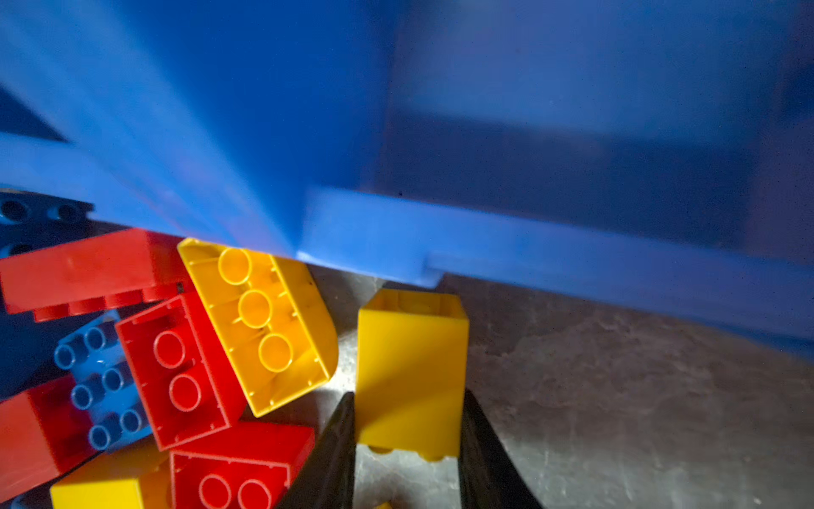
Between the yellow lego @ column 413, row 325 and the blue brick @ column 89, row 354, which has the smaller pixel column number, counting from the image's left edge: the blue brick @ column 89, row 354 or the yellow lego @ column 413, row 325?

the blue brick

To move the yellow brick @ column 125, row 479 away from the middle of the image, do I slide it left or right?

left

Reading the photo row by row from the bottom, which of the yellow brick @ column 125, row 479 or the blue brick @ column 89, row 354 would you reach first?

the yellow brick

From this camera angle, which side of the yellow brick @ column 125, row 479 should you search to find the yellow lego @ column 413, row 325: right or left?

right

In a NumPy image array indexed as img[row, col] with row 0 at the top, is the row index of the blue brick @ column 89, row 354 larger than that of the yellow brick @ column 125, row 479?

no

